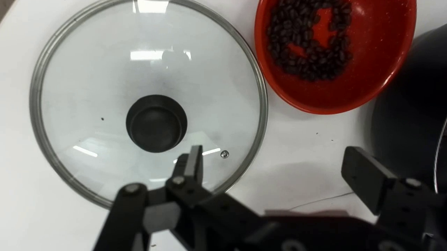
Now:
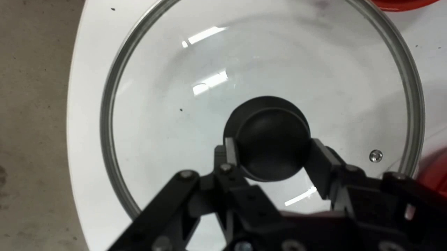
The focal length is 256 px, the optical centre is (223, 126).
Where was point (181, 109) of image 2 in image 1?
[102, 118]
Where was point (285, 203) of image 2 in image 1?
hidden
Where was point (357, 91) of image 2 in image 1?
[263, 153]
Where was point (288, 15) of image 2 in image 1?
[229, 73]
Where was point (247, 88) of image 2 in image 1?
hidden
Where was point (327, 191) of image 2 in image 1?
on the gripper
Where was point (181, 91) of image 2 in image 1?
[108, 103]
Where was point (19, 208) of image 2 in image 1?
out of view
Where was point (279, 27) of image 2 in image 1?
[218, 80]
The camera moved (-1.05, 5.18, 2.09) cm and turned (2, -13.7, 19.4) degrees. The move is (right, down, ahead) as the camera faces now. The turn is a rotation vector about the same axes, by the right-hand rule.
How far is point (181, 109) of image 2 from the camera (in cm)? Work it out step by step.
Match in image 1: (102, 118)
Lens distortion: small
Corrected for the turn = (102, 118) rotated by (-2, 13.7, -19.4) degrees = (175, 155)
Disparity in y = 155 - 109 = 46 px
Pixels from centre = 155 - 126 = 29 px
Depth = (focal length * move down - pixels from centre * move ahead) / disparity = (256 * 5.18 - 29 * 2.09) / 46 = (1326.08 - 60.61) / 46 = 1265.47 / 46 = 27.5 cm
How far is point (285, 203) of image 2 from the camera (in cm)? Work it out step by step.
Match in image 1: hidden, so can't triangulate
Depth by eye ~ 30.0 cm
